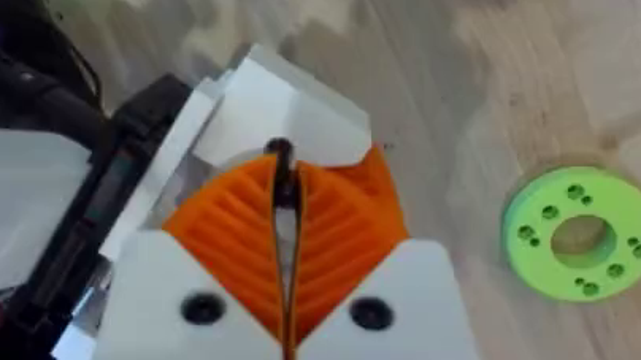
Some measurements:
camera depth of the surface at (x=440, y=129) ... 382 millimeters.
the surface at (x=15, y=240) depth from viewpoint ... 177 millimeters.
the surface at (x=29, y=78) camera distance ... 193 millimeters.
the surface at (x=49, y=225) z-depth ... 187 millimeters.
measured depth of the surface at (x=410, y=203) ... 400 millimeters.
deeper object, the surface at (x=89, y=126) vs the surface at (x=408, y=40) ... The surface at (x=408, y=40).
